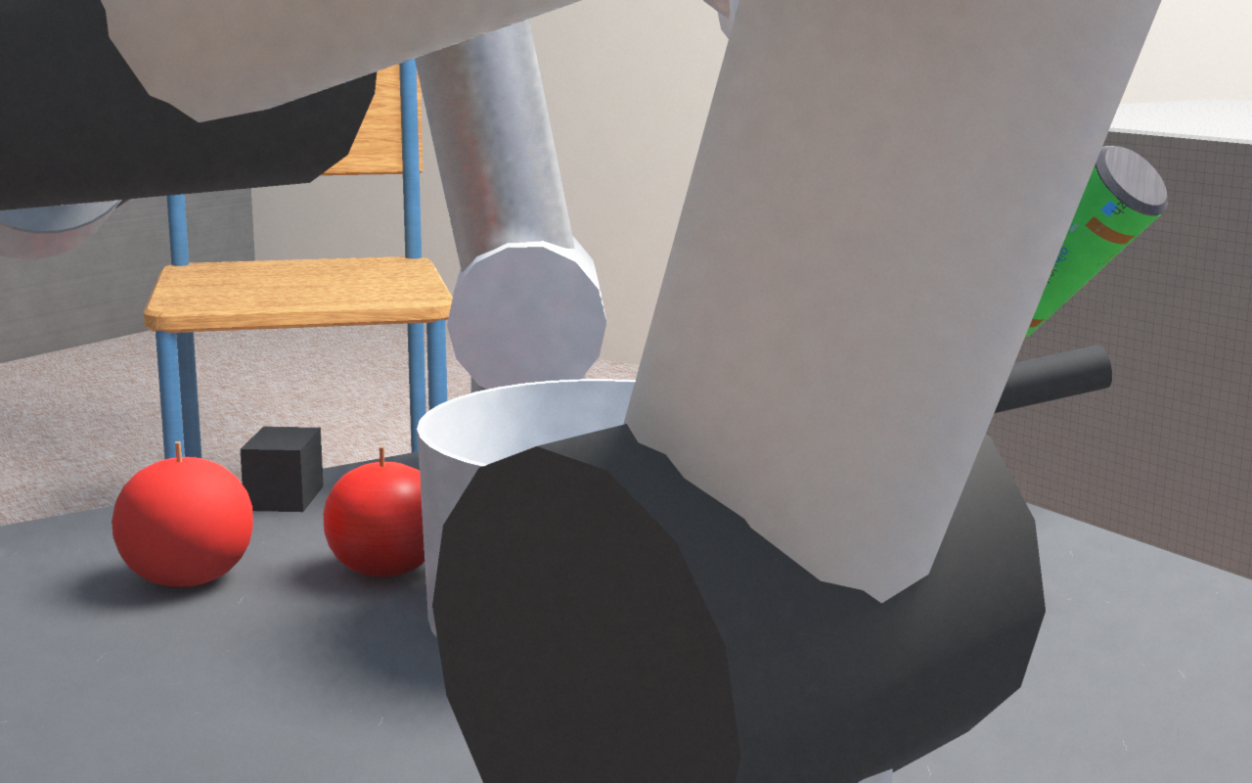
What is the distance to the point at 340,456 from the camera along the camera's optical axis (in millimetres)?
3051

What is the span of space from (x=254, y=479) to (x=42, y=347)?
3.271 metres

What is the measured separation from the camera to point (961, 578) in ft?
1.133

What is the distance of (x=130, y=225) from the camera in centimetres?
407.5

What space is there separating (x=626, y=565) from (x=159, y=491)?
0.492 m

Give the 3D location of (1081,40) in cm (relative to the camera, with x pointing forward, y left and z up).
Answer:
(26.6, -7.9, 6.1)

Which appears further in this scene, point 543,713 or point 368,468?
point 368,468

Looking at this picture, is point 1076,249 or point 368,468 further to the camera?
point 1076,249

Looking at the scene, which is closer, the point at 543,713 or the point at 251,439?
the point at 543,713

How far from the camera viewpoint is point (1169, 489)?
1.768 metres

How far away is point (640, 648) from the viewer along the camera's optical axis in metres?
0.313

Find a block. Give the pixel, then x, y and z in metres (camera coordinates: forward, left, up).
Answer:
(283, 468), at (0.882, 0.197, -0.044)

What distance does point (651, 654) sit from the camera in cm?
31.0

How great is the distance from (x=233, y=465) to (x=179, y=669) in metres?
2.378

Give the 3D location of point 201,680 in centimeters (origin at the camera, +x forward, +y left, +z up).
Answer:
(67.0, 18.5, -12.6)

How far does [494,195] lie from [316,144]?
1.591ft

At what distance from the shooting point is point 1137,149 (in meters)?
1.740

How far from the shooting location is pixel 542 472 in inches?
12.85
